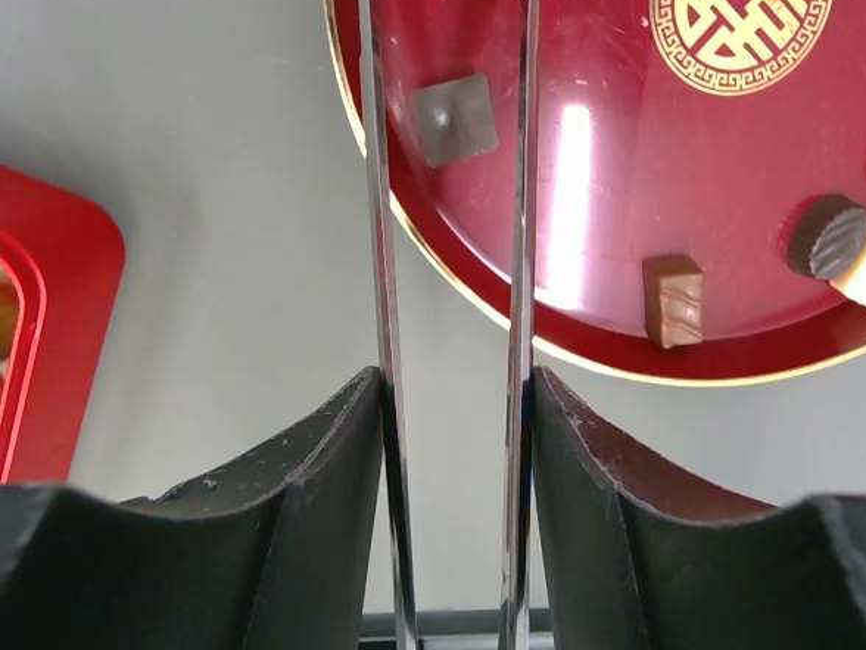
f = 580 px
If the photo were mistakenly rotated 180 degrees and then flipped left-to-right, which side of centre would the chocolate at pixel (672, 277) be on, left or right? -> right
From the camera's view, is it false that the chocolate at pixel (672, 277) is to the right of the gripper? -> no
